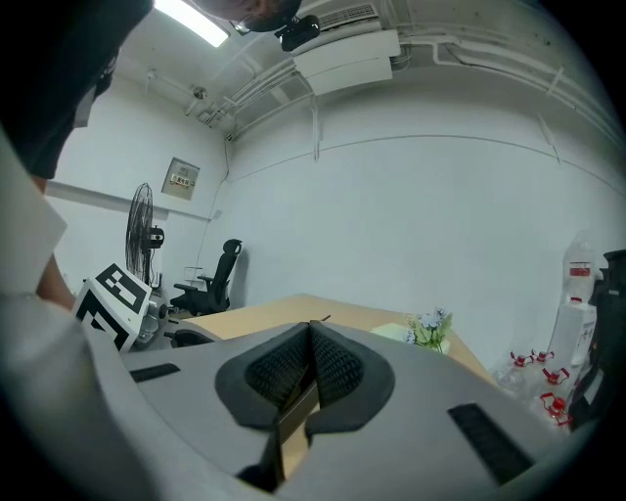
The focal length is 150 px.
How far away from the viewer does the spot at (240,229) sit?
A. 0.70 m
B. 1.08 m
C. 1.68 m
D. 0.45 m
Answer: C
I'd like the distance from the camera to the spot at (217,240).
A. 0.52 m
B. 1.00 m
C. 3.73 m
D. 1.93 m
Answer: D
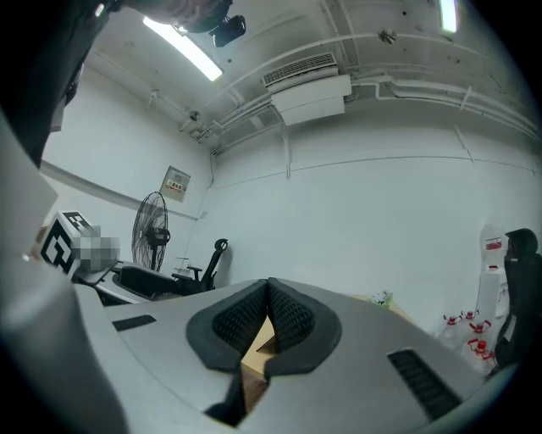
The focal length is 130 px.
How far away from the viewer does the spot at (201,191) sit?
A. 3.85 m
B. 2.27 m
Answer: B
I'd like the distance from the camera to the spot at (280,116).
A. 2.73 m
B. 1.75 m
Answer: B
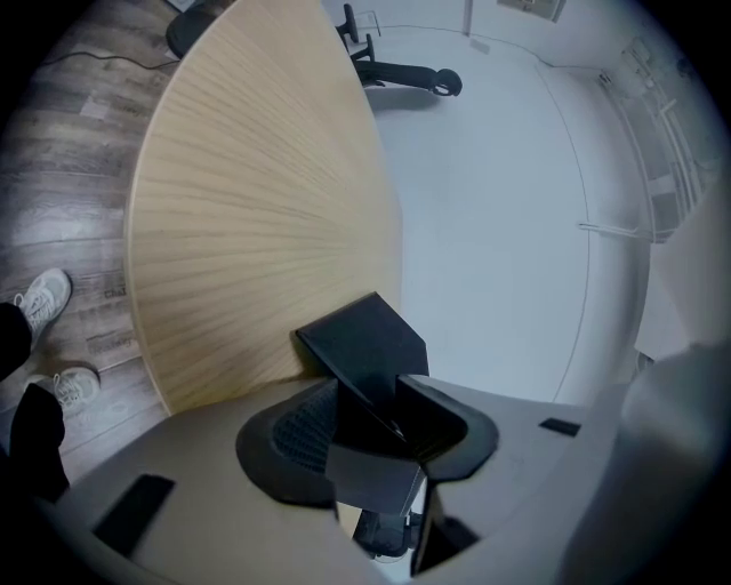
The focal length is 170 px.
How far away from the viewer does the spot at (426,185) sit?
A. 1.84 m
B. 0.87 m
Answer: B
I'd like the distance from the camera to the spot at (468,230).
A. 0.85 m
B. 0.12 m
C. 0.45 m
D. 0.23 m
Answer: A
